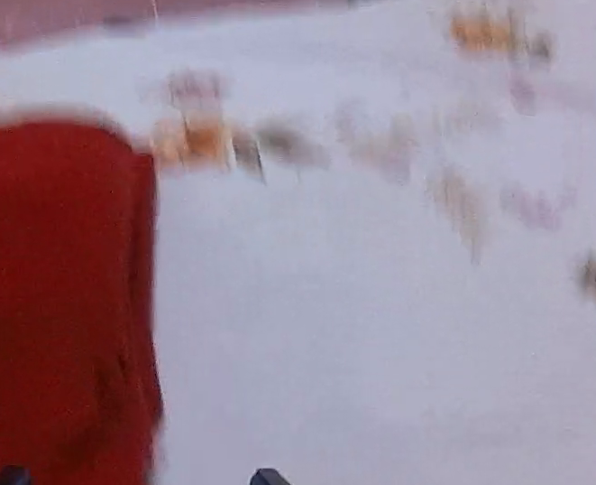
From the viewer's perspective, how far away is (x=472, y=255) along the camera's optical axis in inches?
10.82

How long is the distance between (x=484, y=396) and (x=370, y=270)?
0.239 ft

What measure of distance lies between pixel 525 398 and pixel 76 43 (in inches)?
16.01

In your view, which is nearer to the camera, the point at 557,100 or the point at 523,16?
the point at 557,100

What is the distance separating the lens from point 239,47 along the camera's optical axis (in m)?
0.448

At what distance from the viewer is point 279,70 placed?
16.33 inches

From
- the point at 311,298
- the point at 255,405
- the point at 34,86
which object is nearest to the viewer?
the point at 255,405

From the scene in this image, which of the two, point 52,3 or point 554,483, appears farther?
point 52,3

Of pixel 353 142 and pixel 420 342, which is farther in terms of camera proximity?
pixel 353 142

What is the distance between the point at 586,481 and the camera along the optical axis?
0.189 meters

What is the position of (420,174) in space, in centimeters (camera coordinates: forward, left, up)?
(32.2, -6.0, 3.3)

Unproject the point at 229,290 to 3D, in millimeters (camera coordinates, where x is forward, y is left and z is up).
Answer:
(258, 27, -19)

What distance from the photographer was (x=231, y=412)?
21.1 centimetres

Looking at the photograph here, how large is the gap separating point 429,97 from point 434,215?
116mm

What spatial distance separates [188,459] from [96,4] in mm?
1225

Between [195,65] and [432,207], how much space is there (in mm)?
205

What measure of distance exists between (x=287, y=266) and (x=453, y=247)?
72 mm

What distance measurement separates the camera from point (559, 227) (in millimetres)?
291

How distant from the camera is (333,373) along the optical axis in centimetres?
22.5

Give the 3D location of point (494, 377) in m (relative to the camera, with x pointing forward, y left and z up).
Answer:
(0.223, -0.070, -0.045)

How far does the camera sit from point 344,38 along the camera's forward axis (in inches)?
17.96

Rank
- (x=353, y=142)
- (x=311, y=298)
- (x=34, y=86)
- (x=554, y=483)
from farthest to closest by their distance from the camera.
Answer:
(x=34, y=86) → (x=353, y=142) → (x=311, y=298) → (x=554, y=483)

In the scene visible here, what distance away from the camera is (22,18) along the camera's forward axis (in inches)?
47.43
